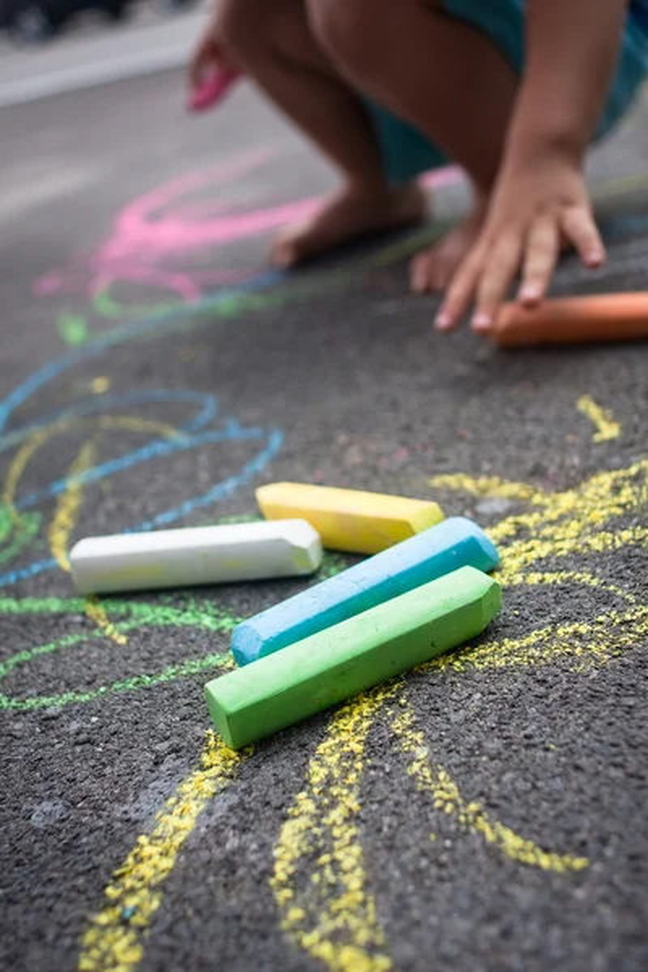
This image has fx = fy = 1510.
Side to side, the width of the yellow chalk stick at x=349, y=515 is about 23 millimeters.
Measured across, the green chalk stick at x=350, y=655 comes to 22 millimeters.
The white chalk stick at x=196, y=556 measures 20 millimeters across.
In the real scene, the white chalk stick at x=196, y=556 and the green chalk stick at x=350, y=655 are separated by 98 millimeters, point to point.
Taking its longest dimension, the green chalk stick at x=350, y=655 measures about 100 millimeters.
Tip to tip, the white chalk stick at x=196, y=556 measures about 92 millimeters.
Straight-line distance, the blue chalk stick at x=365, y=585 to the yellow chalk stick at x=349, y=515: 52 millimeters.
The distance from the camera to the blue chalk stick at x=365, y=585 is 510 millimeters.
